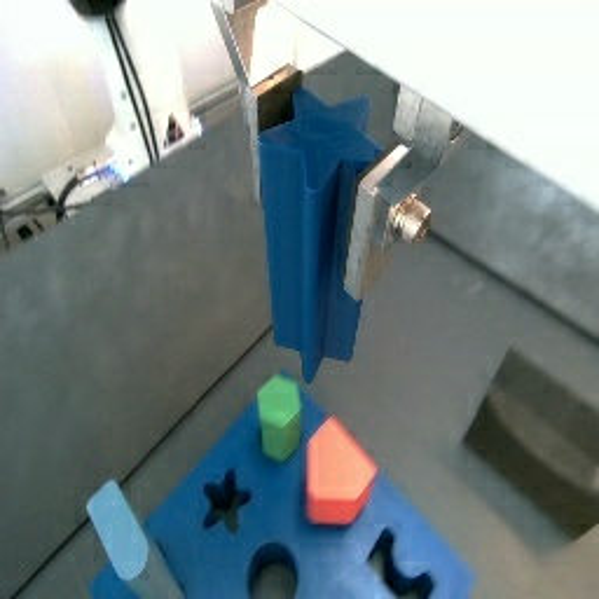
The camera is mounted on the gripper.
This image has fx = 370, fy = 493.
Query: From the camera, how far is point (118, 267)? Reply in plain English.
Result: Looks like 15.7 in.
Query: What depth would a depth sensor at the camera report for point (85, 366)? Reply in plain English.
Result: I'd say 14.8 in.
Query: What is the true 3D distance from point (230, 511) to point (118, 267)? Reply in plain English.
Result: About 8.9 in.
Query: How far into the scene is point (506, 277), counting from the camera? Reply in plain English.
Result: Close to 21.5 in.
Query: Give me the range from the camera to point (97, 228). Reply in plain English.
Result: 15.3 in.
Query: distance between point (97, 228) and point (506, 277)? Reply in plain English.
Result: Roughly 21.8 in in a straight line.
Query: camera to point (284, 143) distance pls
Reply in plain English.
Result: Its depth is about 4.9 in.
